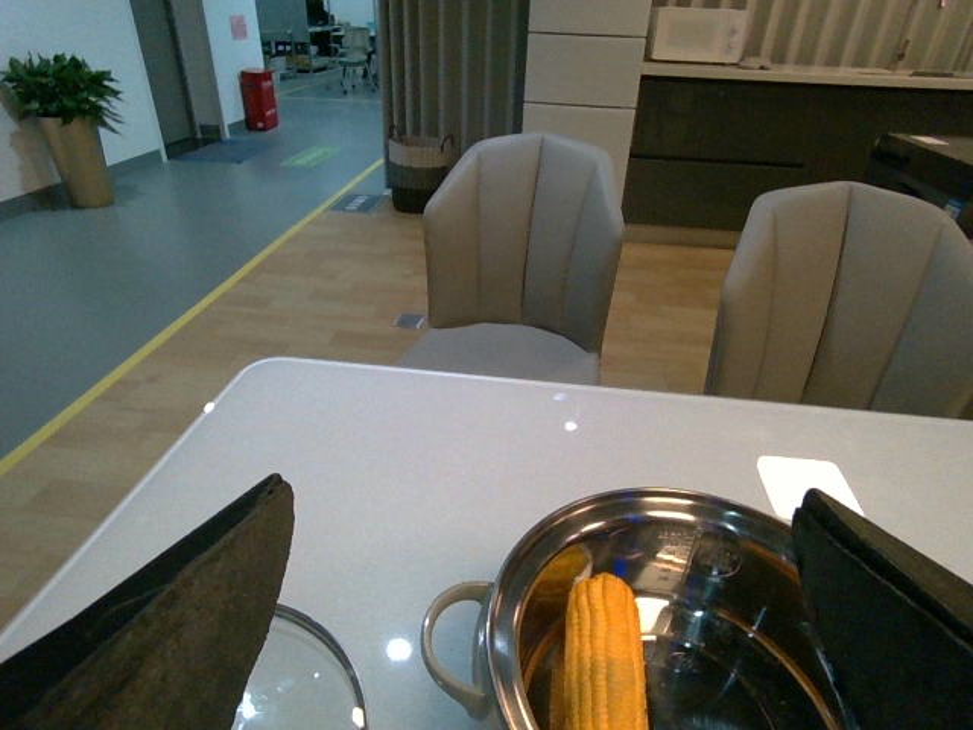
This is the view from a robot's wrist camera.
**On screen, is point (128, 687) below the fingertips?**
Yes.

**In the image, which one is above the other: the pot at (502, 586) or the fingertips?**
The fingertips.

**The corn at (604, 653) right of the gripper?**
Yes.

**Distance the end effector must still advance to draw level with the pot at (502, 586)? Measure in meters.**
0.163 m.

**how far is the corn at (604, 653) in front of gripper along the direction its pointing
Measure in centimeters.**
13.8 cm.

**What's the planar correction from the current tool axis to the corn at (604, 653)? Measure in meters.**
0.058 m right and 0.236 m down.

